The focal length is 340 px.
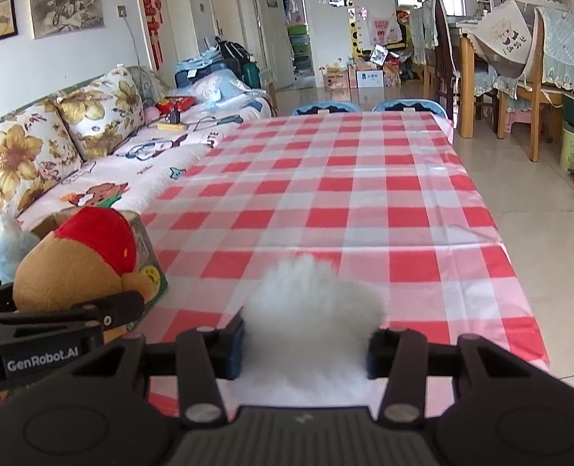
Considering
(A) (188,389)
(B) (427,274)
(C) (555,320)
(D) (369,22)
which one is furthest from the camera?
(D) (369,22)

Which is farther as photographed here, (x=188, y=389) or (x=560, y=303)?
(x=560, y=303)

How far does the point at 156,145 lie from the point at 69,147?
350mm

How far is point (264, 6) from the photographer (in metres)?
3.415

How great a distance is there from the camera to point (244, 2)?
317.8cm

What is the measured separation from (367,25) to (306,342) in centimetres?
385.8

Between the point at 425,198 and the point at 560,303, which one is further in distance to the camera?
the point at 560,303

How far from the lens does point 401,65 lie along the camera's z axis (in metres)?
3.256

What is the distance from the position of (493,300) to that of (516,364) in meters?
0.229

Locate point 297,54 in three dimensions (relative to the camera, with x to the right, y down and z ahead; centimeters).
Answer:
(12.3, -253.2, 433.3)

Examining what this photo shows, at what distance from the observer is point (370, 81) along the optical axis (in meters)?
3.317

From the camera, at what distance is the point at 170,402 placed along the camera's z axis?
0.219 meters

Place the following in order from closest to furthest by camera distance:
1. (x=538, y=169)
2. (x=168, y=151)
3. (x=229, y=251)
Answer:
(x=229, y=251)
(x=168, y=151)
(x=538, y=169)

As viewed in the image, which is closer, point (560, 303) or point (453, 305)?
point (453, 305)

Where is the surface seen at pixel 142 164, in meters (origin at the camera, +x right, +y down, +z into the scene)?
(-0.487, -0.228, 1.047)

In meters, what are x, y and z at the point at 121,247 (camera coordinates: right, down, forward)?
(-0.106, 0.009, 0.198)

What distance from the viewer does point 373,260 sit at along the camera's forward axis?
33.3cm

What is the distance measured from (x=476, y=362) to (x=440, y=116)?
87.8 centimetres

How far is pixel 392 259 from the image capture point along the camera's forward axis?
33.0 cm

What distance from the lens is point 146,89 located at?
62.41 inches

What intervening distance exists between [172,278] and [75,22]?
5.503 ft

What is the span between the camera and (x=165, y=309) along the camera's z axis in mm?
318

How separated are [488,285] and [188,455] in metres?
0.303
